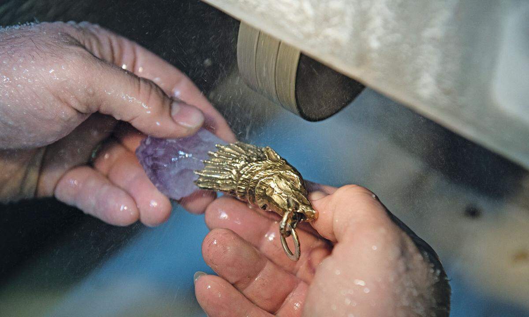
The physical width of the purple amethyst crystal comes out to 3.5 cm.
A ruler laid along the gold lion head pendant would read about 6.6 cm.
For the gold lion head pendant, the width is 3.0 cm.
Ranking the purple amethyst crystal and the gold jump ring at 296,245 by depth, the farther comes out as the purple amethyst crystal.
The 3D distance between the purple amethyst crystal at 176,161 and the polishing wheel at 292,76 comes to 8.3 cm.
